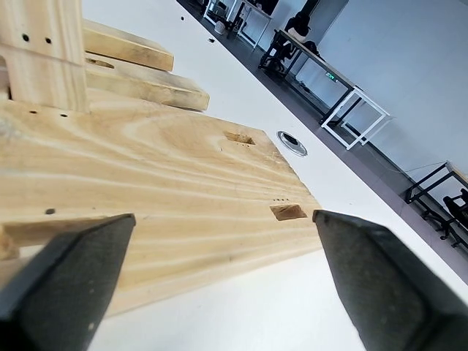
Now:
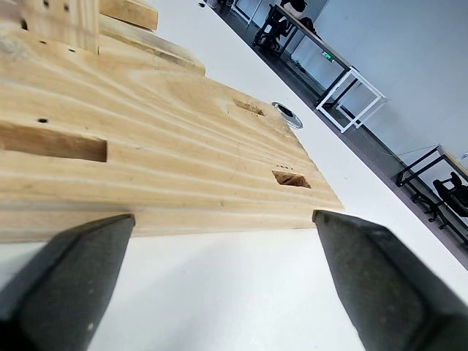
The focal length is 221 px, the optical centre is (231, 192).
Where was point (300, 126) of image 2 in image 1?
[305, 154]
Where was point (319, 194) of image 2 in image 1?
hidden
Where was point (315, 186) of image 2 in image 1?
hidden
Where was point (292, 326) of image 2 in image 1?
out of view
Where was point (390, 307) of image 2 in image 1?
on the gripper
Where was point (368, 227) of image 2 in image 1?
on the gripper
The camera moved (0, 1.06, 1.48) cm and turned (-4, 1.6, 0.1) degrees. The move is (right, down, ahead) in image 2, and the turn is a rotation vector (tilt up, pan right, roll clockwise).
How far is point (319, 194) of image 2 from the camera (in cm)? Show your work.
Same point in image 1: hidden, so can't triangulate
Estimated depth ≈ 17.5 cm
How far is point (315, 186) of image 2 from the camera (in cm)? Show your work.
Same point in image 1: hidden, so can't triangulate
Estimated depth ≈ 17.9 cm
